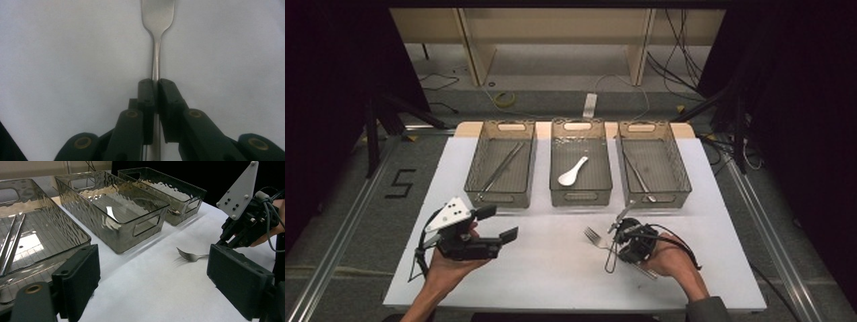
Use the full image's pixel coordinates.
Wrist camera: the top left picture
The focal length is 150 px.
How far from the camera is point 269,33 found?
11.0 centimetres

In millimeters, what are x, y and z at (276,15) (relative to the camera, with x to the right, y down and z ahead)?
(101, -49, 109)

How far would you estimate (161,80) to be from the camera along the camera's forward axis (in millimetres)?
97

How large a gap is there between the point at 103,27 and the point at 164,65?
5.5 cm

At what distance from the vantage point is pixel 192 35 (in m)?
0.111

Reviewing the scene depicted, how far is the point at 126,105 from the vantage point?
0.114 metres

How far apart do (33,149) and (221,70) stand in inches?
6.38

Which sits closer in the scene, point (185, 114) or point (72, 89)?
point (185, 114)

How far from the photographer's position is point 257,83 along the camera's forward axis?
0.366 ft

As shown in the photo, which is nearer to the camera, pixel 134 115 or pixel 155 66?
pixel 134 115

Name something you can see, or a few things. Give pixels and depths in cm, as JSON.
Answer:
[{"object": "fork", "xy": [156, 50], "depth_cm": 11.0}]

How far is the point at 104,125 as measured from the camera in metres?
0.115

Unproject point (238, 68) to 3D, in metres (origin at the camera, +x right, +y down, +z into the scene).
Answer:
(0.074, -0.009, 0.111)

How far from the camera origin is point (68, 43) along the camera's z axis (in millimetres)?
113

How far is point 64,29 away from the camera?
0.112 meters

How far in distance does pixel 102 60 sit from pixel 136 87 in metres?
0.034

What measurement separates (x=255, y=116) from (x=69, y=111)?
0.146 m
